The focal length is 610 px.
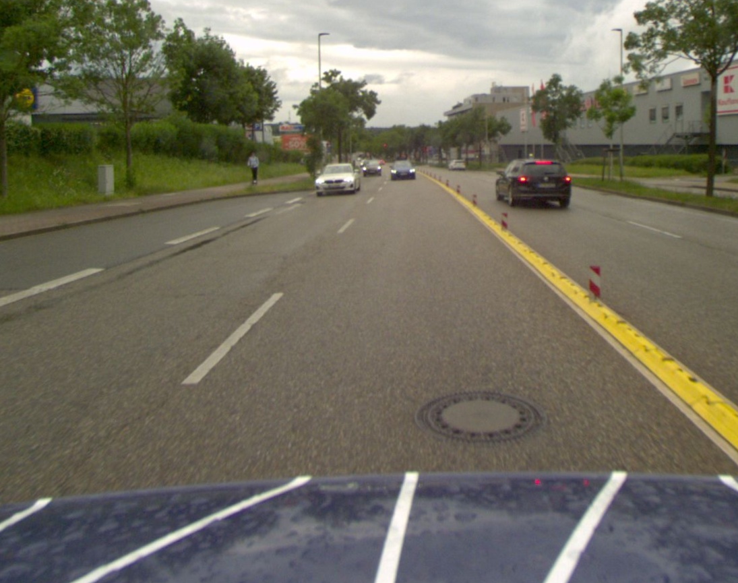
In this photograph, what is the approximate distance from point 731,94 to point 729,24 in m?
35.0

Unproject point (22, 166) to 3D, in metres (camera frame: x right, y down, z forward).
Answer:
(-13.55, -5.01, 24.74)

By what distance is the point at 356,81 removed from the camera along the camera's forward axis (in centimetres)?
5383

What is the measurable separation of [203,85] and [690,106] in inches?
1762

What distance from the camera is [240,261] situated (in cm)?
1093

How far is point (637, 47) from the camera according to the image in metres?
17.7

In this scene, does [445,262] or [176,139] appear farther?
[176,139]

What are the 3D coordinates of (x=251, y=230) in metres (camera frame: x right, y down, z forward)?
(-2.89, -1.59, 15.72)

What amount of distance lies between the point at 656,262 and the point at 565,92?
29560 mm

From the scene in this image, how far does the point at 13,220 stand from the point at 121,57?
34.8ft

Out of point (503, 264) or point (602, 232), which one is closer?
point (503, 264)

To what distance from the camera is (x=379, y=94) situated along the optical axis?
54.9 m

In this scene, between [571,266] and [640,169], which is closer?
[571,266]

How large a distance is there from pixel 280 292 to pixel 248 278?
1.30 meters

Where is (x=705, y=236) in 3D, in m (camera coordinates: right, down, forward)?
(6.85, -1.08, 11.99)

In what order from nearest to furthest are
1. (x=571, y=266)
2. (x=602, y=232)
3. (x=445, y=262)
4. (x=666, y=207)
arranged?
(x=571, y=266)
(x=445, y=262)
(x=602, y=232)
(x=666, y=207)

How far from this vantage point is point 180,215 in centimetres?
1969

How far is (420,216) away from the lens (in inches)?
679

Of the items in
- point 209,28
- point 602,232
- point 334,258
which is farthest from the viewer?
point 209,28

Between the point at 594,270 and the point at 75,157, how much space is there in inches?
1069

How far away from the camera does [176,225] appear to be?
55.6 ft

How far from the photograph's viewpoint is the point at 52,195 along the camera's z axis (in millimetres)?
23211

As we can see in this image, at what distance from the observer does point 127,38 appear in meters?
24.5
